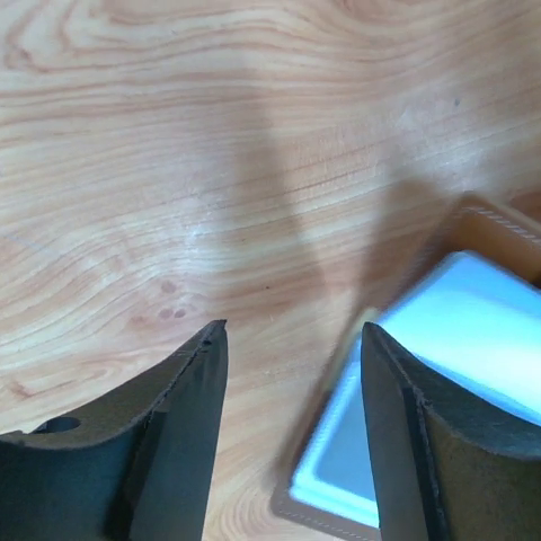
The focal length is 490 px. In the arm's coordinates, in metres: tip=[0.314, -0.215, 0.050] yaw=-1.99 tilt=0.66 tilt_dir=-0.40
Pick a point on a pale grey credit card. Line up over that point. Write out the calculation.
Pale grey credit card: at (489, 331)
Spot straight below the gripper: (294, 298)
Error right in the image ≈ 0.066 m
Error up in the image ≈ -0.002 m
Image right, in the arm's axes = (cos(yaw), sin(yaw)) = (cos(-1.99), sin(-1.99)) = (-0.407, -0.913)
Image up, in the arm's axes = (-sin(yaw), cos(yaw)) = (0.913, -0.407)
Move = error right × image right + error up × image up = 0.066 × (-0.407, -0.913) + (-0.002) × (0.913, -0.407) = (-0.029, -0.059) m
Goal = tip + move = (0.314, -0.215) + (-0.029, -0.059) = (0.285, -0.274) m
Distance to move = √((-0.029)² + (-0.059)²) = 0.066 m
Already lined up (within 0.02 m)? 0.066 ≥ 0.02, so no
